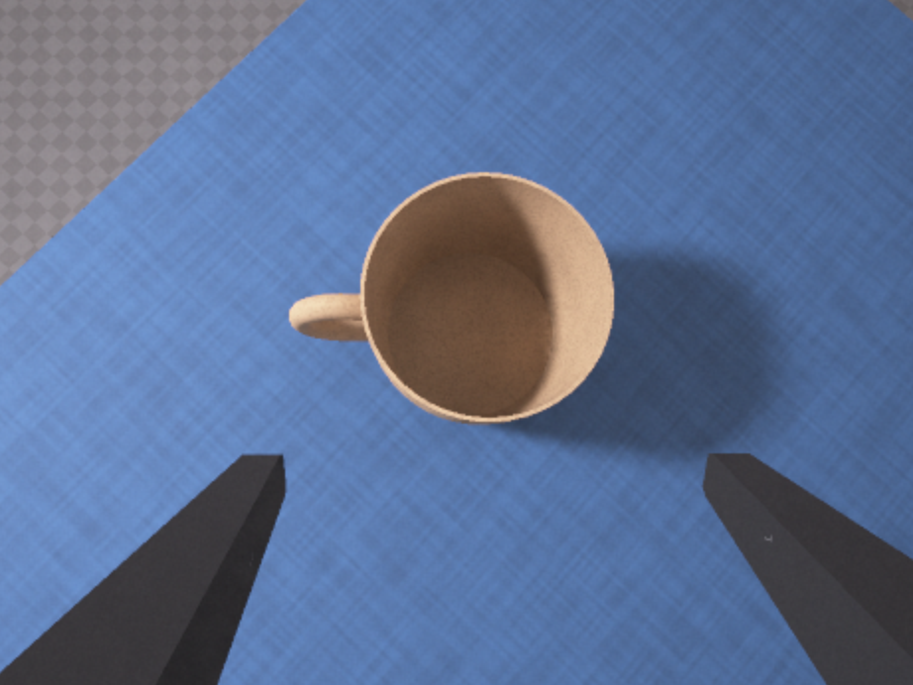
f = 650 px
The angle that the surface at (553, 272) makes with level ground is 84 degrees.
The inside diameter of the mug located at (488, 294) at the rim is 8.9 cm.
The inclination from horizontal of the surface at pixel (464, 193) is 89 degrees.
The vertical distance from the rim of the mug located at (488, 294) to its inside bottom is 7.4 cm.
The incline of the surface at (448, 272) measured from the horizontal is 0 degrees.
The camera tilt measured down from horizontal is 79 degrees.
